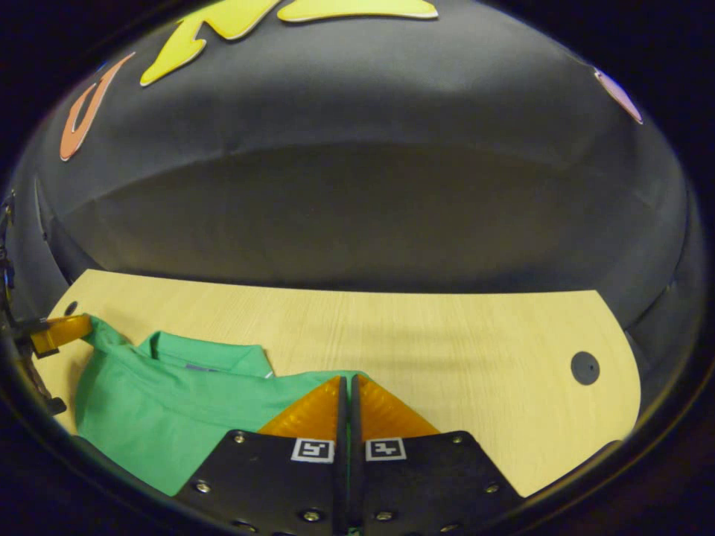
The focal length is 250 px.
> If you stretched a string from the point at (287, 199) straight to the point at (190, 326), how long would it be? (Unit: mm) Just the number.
199
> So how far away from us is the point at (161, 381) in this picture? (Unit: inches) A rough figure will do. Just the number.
6
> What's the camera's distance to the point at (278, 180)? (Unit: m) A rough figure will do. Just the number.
0.20
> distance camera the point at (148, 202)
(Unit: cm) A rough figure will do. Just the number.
21
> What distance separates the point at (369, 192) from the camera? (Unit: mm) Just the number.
205
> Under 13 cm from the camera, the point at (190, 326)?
No
